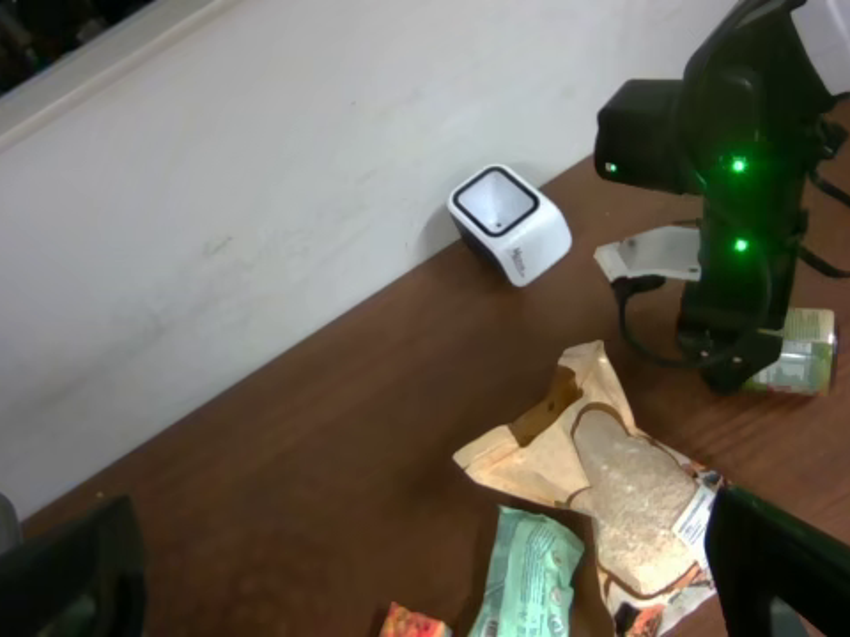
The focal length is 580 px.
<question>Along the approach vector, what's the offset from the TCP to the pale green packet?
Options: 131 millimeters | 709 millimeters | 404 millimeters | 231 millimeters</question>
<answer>231 millimeters</answer>
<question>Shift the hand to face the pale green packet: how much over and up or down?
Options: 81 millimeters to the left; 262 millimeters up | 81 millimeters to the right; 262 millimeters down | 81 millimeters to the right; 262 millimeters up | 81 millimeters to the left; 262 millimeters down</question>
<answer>81 millimeters to the right; 262 millimeters down</answer>
